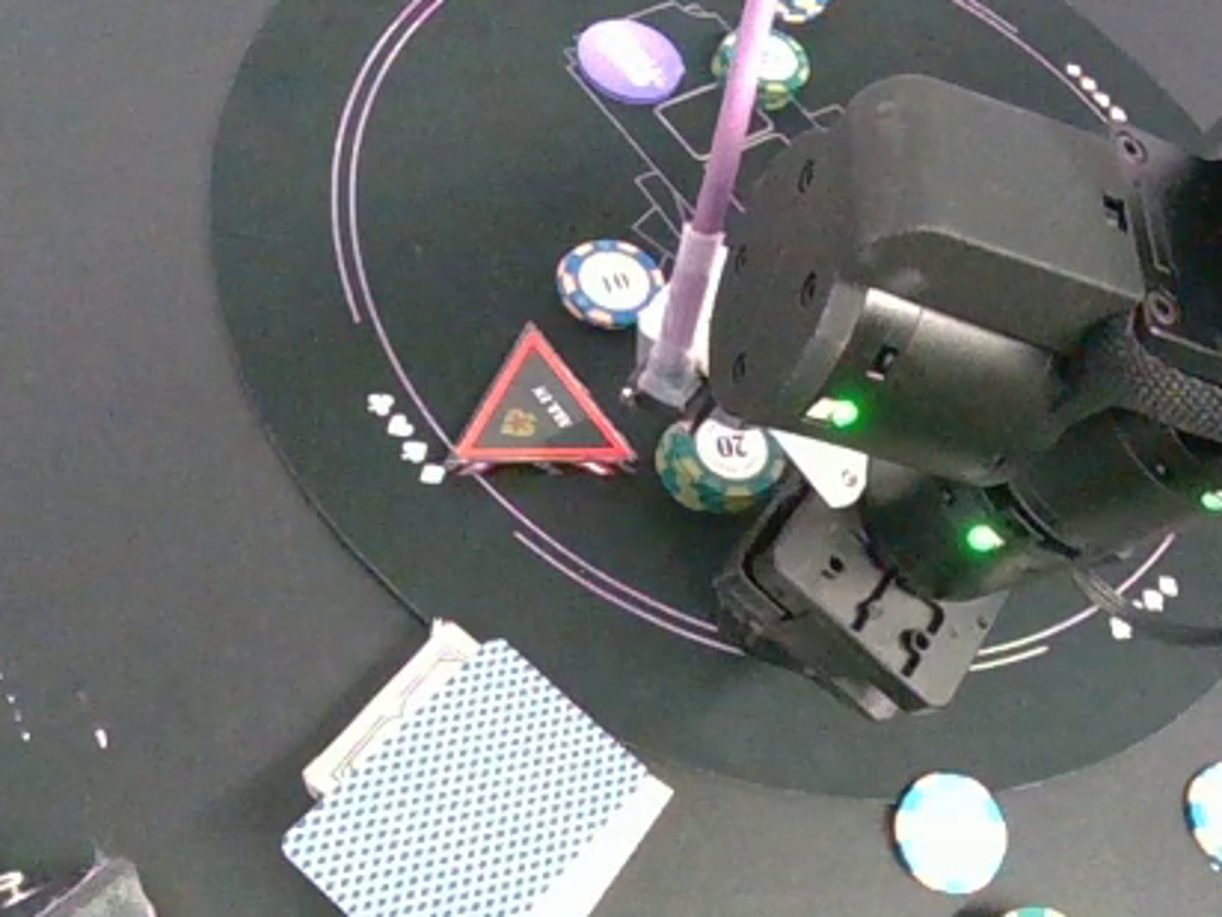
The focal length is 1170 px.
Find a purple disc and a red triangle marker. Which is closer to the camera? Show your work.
Purple disc: pixel (630, 63), depth: about 51.1 cm
Red triangle marker: pixel (538, 413), depth: about 41.4 cm
Compare the depths: 41.4 < 51.1
Closer to the camera: red triangle marker
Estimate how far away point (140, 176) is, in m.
0.432
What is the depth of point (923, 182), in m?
0.191
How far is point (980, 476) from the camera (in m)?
0.237
